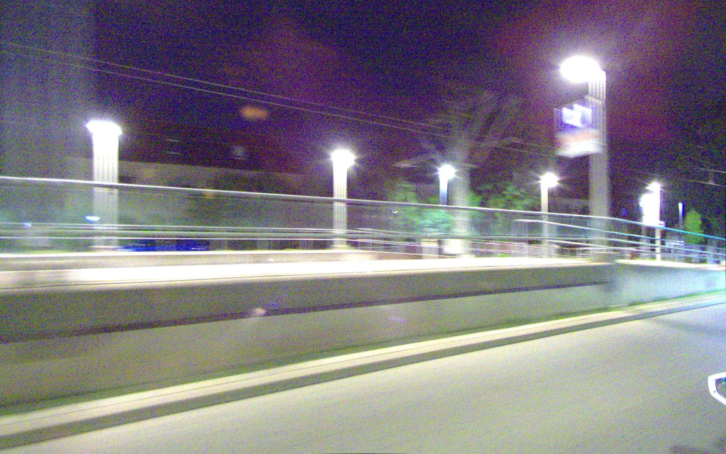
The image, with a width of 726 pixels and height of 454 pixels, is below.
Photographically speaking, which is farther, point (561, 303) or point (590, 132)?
point (590, 132)

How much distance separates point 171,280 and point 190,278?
0.16 meters

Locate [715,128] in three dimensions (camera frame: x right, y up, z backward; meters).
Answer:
(31.08, 8.64, -33.09)

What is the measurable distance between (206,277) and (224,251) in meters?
9.00

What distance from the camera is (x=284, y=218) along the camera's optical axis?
20.6 metres

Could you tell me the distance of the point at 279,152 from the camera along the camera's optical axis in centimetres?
3062

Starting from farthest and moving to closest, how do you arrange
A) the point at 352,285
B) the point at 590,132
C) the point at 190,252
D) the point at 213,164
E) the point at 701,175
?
the point at 701,175
the point at 213,164
the point at 190,252
the point at 590,132
the point at 352,285

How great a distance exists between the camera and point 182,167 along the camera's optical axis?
25.5 metres

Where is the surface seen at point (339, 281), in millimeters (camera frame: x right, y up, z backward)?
(-312, -592, -4450)

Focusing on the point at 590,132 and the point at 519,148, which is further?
the point at 519,148

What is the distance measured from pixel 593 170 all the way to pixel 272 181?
55.7 ft

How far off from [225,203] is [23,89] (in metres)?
17.6

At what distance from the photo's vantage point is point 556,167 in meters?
29.2

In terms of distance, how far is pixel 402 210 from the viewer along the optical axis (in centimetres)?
2539

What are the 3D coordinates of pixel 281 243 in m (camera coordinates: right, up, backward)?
(-4.80, -0.74, -21.08)

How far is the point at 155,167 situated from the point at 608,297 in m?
26.1

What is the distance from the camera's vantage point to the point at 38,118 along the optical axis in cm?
318

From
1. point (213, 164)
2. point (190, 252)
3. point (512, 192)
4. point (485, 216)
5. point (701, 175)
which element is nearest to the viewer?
point (190, 252)

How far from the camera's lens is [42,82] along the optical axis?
125 inches

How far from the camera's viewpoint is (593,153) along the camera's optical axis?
773 cm

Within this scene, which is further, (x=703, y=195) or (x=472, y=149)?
(x=703, y=195)

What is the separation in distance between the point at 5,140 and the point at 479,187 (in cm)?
4727

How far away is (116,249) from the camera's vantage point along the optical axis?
10.9 m
